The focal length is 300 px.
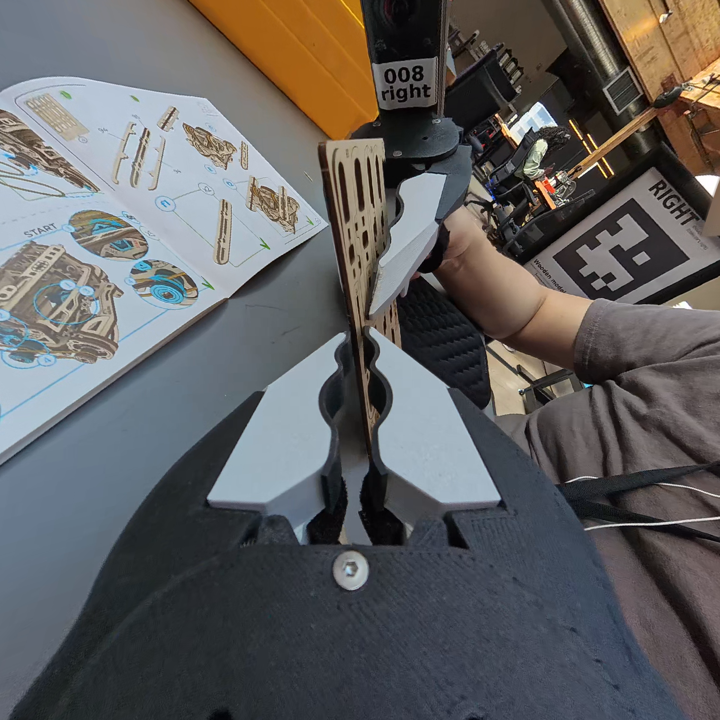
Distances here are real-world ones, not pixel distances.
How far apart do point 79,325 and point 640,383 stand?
45.8 cm

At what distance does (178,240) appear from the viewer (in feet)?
0.574

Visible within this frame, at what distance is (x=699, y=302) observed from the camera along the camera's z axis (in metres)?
3.784

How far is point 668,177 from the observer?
51.3 centimetres

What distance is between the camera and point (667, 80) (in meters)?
4.884

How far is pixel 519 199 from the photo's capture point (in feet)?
11.311

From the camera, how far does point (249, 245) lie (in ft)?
0.656

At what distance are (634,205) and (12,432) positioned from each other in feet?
2.699

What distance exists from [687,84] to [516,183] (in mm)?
4206

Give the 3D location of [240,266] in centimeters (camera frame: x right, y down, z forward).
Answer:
(-7.5, -5.9, 19.1)

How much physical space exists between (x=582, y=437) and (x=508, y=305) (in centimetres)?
16.8

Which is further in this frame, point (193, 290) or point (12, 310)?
point (193, 290)

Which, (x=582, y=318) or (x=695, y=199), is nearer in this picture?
(x=582, y=318)

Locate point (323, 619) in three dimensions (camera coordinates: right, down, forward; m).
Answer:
(-0.005, 0.039, 0.045)

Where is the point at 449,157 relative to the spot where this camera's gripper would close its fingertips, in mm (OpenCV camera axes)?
(57, -112, 36)

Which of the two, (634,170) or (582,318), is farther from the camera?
(634,170)

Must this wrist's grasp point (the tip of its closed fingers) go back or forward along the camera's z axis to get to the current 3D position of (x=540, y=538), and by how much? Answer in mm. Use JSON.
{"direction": "back", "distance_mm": 95}

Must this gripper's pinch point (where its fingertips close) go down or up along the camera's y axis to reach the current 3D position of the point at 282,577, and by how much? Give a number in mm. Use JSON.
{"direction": "down", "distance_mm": 50}

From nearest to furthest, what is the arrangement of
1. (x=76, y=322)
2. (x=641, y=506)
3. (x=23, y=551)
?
(x=23, y=551) < (x=76, y=322) < (x=641, y=506)

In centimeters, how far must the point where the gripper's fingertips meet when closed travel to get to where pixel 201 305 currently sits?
8.6

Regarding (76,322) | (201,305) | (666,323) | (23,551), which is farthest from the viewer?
(666,323)

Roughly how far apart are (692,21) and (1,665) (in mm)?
8499

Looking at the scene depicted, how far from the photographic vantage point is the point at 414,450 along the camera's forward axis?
75 millimetres

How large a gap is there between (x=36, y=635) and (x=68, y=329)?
102mm

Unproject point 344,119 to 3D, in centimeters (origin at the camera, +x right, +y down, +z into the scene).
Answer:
(-1.9, -28.8, 36.1)

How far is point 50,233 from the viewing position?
0.131 meters

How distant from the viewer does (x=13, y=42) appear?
16.8 cm
